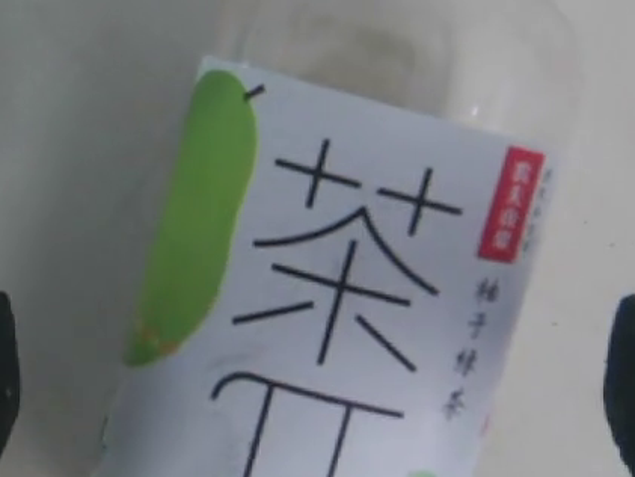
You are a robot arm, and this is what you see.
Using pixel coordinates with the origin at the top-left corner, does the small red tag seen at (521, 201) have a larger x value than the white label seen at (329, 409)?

yes

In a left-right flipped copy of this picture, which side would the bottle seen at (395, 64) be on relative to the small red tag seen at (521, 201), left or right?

right

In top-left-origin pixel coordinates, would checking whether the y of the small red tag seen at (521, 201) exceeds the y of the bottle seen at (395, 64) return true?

yes

